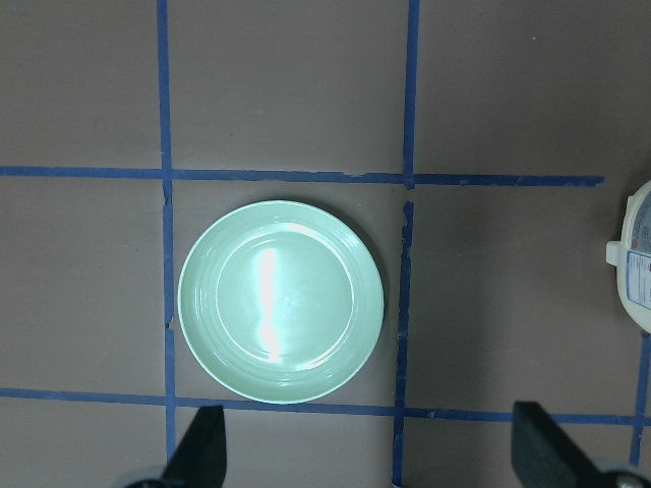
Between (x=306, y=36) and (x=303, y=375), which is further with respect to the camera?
(x=303, y=375)

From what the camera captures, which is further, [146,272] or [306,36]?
[146,272]

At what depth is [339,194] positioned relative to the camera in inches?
18.47

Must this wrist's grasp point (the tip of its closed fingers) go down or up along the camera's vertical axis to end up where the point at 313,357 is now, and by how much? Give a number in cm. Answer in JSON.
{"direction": "down", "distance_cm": 6.0}

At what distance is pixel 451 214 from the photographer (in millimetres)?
466

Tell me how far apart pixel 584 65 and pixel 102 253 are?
1.680ft

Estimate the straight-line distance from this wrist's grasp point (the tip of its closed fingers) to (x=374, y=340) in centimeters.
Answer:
31.5

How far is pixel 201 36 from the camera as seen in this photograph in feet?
1.50

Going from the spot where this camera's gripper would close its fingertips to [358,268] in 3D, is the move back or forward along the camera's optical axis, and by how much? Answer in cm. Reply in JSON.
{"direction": "forward", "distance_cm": 30.8}

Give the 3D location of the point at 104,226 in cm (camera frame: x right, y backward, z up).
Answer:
(-23.4, -48.7, 1.8)

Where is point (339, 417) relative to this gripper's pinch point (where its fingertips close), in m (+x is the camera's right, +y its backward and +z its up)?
(-0.002, -0.338, -0.126)

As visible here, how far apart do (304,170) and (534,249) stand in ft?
0.79

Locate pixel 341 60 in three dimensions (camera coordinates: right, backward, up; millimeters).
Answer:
(11, -453, 176)

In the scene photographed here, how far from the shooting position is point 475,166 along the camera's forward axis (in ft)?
1.50

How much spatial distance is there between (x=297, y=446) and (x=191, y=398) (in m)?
0.12

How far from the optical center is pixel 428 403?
491mm

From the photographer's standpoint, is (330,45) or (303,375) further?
(303,375)

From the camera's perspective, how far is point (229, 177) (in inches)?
18.64

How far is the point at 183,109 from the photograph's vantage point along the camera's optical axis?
0.47 metres

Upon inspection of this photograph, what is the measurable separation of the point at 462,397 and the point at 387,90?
1.049ft

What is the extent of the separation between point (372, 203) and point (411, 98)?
0.11m

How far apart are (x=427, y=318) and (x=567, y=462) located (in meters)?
0.37

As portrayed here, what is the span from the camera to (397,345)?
0.48 m

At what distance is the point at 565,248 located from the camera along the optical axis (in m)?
0.46

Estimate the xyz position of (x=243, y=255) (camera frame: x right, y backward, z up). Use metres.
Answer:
(-0.087, -0.476, -0.013)
